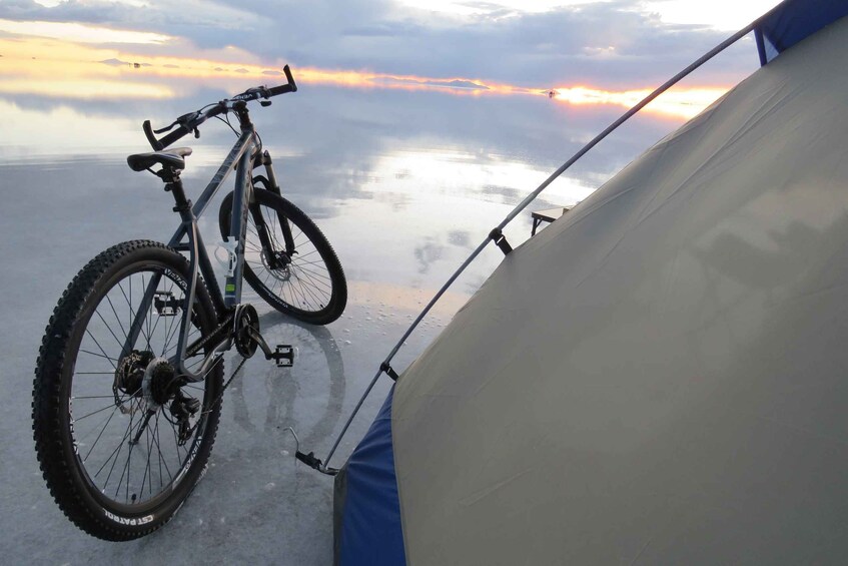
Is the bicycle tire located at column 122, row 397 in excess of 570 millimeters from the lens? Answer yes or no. Yes
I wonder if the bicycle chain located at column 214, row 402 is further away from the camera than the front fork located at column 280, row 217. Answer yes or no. No
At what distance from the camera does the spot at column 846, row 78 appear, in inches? 37.4 inches
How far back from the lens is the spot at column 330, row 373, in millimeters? 2008 millimeters
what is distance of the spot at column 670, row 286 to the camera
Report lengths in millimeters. 957 millimeters
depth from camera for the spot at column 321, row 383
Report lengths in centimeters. 195.1 centimeters
